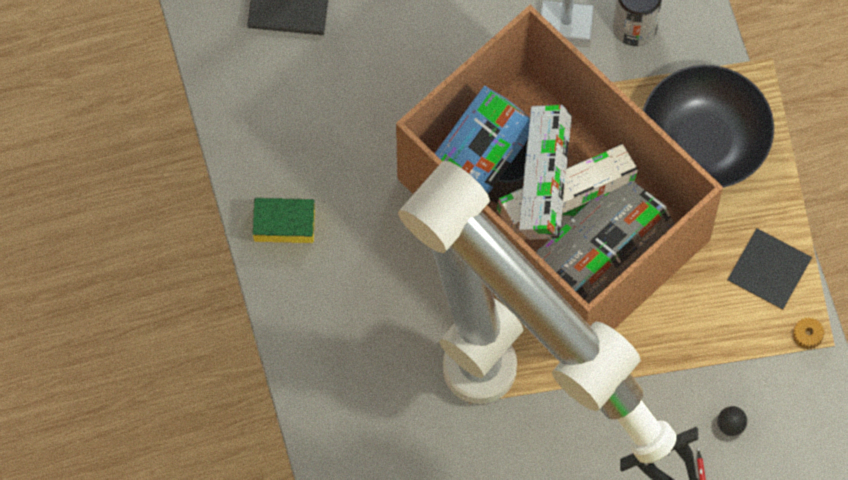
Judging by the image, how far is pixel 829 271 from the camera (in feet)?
17.85

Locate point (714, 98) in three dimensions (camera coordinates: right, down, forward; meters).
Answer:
(0.424, -0.206, 4.791)

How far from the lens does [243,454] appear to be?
17.507 ft

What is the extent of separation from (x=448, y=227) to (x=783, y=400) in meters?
0.75

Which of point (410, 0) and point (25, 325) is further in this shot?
point (25, 325)

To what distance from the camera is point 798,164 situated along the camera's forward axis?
5.50 m

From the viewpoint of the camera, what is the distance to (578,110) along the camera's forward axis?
4.76 m

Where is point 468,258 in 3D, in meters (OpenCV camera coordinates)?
(0.056, 0.023, 4.169)

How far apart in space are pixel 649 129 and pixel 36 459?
1316mm

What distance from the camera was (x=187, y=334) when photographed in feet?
17.73

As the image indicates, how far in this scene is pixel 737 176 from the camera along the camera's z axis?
15.528 feet

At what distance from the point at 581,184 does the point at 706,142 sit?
0.26 m

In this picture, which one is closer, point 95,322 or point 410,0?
point 410,0

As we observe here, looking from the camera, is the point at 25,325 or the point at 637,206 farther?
the point at 25,325

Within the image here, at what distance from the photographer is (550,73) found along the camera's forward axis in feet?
15.54

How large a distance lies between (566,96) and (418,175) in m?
0.26

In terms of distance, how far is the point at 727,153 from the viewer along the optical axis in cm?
477.0
